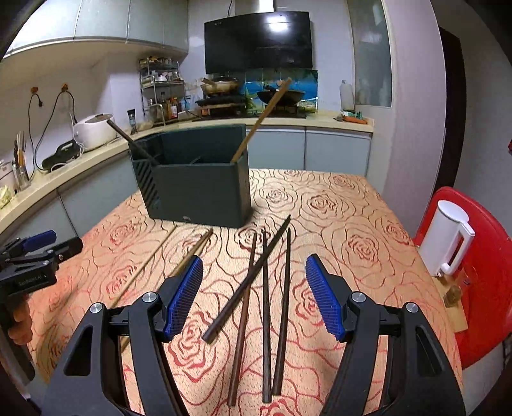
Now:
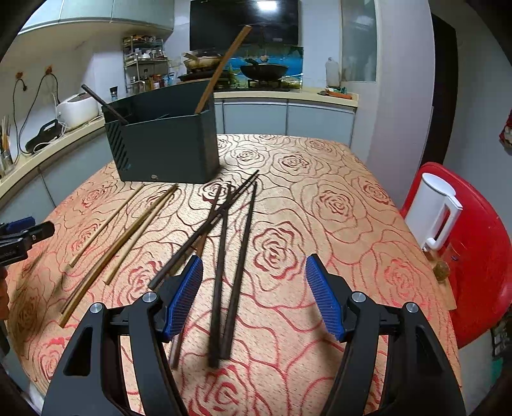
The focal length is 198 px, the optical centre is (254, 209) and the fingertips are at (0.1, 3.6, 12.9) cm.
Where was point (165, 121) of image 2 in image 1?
[200, 167]
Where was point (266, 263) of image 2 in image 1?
[306, 312]
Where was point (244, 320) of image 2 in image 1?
[290, 362]
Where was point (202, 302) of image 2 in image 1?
[253, 349]
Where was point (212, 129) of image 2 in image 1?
[245, 174]
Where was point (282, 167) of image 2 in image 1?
[311, 210]
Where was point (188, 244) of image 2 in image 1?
[236, 297]
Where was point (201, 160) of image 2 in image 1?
[238, 208]
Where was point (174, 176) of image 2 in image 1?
[207, 219]
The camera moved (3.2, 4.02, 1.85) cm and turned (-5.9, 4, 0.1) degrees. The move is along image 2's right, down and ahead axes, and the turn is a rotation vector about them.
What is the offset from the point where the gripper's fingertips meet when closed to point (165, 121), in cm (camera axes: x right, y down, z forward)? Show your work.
Match in image 1: (200, 167)
Lens distortion: too large to triangulate
Depth by eye ≈ 24.9 cm
Right of the camera ≈ -13.1 cm
Down from the camera ≈ -13.0 cm
From the fingertips = (right, down, depth) - fingertips = (-13.1, -13.0, 24.9) - (0.1, 3.6, 12.9) = (-13.2, -16.6, 12.0) cm
Would closing now pinch that exact spot? no
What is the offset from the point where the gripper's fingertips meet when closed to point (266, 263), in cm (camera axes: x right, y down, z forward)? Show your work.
Match in image 1: (306, 312)
Lens distortion: too large to triangulate
Depth by eye ≈ 18.5 cm
Right of the camera ≈ 1.2 cm
Down from the camera ≈ 5.2 cm
From the fingertips = (right, down, depth) - fingertips = (1.2, 5.2, 18.5) - (0.1, 3.6, 12.9) = (1.1, 1.6, 5.6) cm
Would closing now pinch that exact spot? no
